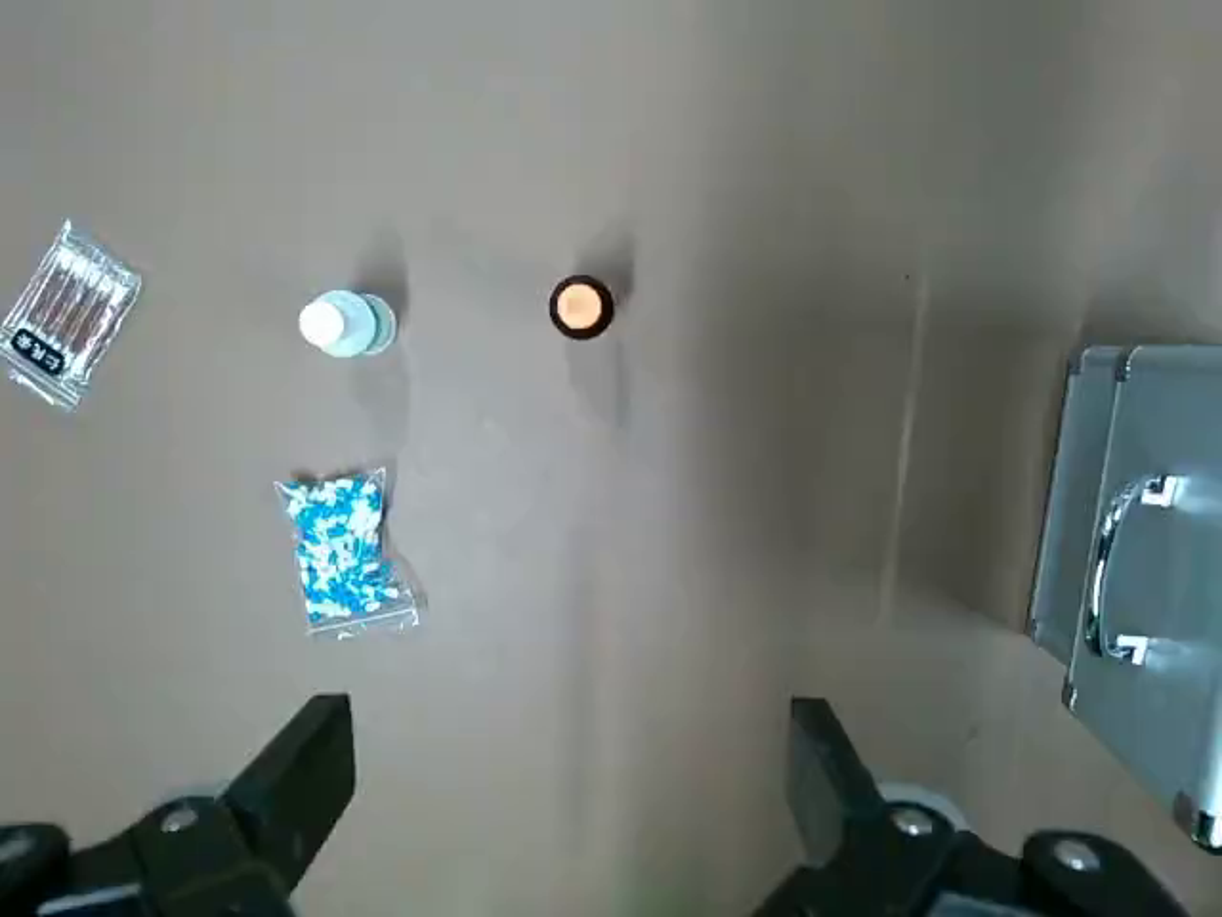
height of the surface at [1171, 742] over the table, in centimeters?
23.6
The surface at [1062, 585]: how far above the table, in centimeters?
4.8
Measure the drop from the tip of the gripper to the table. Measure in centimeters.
44.4
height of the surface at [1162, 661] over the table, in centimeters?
21.5
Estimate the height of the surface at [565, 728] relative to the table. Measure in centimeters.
0.0
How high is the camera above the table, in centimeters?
58.9
